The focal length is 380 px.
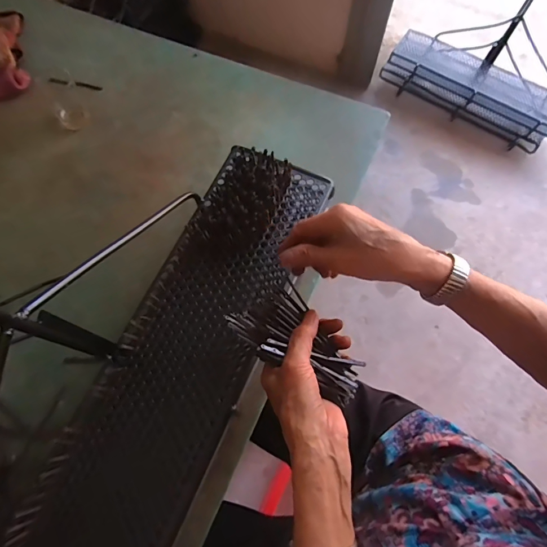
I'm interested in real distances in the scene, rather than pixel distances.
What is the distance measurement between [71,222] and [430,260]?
511mm

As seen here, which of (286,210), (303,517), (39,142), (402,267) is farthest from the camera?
(39,142)

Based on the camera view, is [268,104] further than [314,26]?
No

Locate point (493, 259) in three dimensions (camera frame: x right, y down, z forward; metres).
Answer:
(0.711, -0.047, 1.220)

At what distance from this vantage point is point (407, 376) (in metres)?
1.079

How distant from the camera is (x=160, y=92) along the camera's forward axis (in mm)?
653

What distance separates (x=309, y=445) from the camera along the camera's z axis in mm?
304

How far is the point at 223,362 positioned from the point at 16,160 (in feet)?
1.600

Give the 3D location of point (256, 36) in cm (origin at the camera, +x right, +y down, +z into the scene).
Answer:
(-6.9, -94.6, 150.7)

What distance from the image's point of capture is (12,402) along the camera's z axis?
1.559 feet

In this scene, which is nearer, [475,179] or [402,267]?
[402,267]

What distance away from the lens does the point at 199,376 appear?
1.312 feet

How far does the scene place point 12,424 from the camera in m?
0.462

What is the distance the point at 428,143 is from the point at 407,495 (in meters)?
1.360

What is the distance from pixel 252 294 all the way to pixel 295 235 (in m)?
0.093

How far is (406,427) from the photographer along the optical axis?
0.486 metres

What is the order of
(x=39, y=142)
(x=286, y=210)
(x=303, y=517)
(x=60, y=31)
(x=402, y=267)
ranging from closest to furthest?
(x=303, y=517)
(x=402, y=267)
(x=286, y=210)
(x=39, y=142)
(x=60, y=31)

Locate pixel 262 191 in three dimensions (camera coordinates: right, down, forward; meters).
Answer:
(-0.013, -0.097, 0.446)

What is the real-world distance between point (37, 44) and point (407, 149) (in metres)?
1.172

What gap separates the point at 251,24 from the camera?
4.843 ft

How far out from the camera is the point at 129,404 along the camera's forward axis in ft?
1.272

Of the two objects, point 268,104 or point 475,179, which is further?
point 475,179

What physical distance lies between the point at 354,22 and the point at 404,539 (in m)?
1.448
